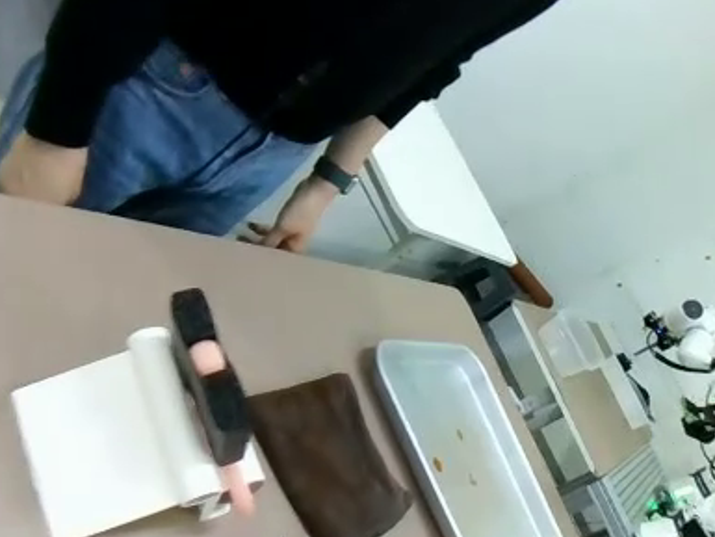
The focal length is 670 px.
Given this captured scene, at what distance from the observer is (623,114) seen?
11.184ft

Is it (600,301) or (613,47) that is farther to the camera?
(600,301)

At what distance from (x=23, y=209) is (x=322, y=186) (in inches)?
19.92

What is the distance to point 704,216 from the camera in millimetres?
3550

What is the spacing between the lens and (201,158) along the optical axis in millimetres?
721

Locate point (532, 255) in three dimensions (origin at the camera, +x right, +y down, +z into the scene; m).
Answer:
(1.093, -0.091, 4.149)

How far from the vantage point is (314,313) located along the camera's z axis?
754mm

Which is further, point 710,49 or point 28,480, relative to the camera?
point 710,49

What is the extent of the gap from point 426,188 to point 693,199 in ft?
9.442

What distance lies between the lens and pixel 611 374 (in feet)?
8.045

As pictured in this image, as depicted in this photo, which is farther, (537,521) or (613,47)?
(613,47)

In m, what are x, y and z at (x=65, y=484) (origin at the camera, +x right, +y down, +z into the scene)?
(-0.180, 0.125, 0.370)

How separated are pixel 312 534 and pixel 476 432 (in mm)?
431

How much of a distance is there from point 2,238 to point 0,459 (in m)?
0.169

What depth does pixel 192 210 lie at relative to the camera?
0.798m

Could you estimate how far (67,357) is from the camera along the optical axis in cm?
44.8

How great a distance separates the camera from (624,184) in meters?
3.842

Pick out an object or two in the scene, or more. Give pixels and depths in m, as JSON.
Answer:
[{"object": "brown cloth", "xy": [329, 469], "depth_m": 0.596}]
